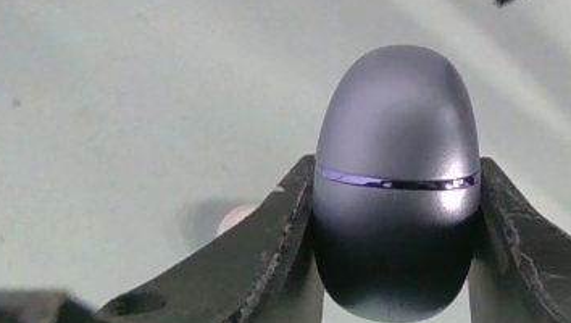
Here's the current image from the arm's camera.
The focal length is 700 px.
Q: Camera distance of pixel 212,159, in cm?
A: Approximately 45.8 cm.
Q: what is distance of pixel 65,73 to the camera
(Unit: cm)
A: Approximately 45.9 cm.
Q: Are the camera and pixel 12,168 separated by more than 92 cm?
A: Nope.
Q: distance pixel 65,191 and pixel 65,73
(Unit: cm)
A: Approximately 8.2 cm.
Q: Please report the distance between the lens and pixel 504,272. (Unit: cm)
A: Approximately 9.1 cm.
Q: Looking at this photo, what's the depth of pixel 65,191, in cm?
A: Approximately 42.0 cm.
